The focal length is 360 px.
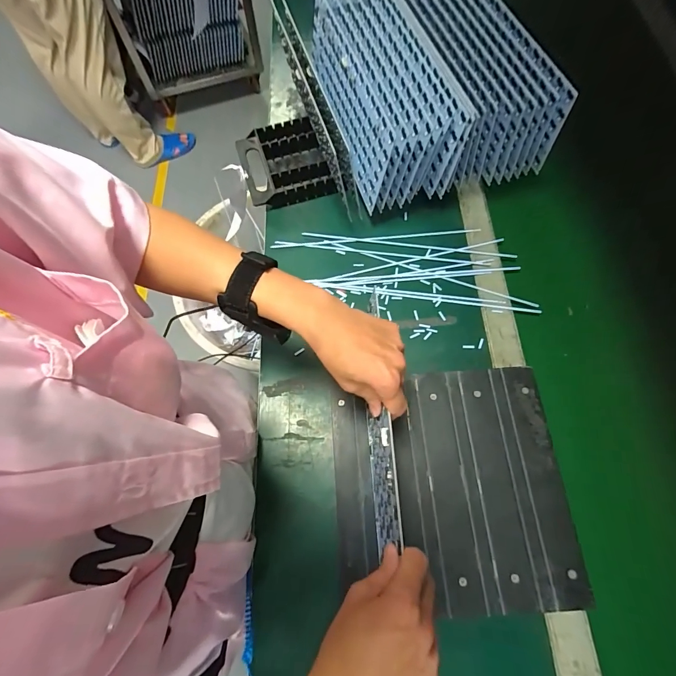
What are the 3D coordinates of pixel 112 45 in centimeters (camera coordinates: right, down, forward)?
(-79.9, -103.8, 126.4)

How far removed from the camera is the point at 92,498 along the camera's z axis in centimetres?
15.6

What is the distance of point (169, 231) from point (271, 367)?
0.726ft

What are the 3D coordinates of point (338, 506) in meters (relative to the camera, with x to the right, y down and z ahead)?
(0.000, 0.185, 0.391)

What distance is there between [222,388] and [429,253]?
33.9cm

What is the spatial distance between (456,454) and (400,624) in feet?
0.705

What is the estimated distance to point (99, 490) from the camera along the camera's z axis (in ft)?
0.521

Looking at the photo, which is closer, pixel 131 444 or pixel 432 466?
pixel 131 444

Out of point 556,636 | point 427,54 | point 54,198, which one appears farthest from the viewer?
point 427,54

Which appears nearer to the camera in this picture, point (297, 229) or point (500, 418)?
point (500, 418)

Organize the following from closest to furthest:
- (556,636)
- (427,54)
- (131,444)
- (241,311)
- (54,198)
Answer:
(131,444)
(54,198)
(241,311)
(556,636)
(427,54)

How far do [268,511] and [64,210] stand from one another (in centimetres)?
33.8

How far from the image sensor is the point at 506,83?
0.442 meters

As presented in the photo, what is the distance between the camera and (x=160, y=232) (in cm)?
28.2

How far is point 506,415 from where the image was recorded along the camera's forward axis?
420 millimetres

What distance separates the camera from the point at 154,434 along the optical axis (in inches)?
7.48

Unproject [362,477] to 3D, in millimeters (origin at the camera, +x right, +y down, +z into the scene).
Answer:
(27, 154, 395)

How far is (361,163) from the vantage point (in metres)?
0.505

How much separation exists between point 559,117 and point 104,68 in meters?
1.463

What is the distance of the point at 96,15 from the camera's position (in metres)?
1.078

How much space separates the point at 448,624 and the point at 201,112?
2.288 metres

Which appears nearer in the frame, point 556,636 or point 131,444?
point 131,444

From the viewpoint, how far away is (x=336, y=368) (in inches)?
11.40
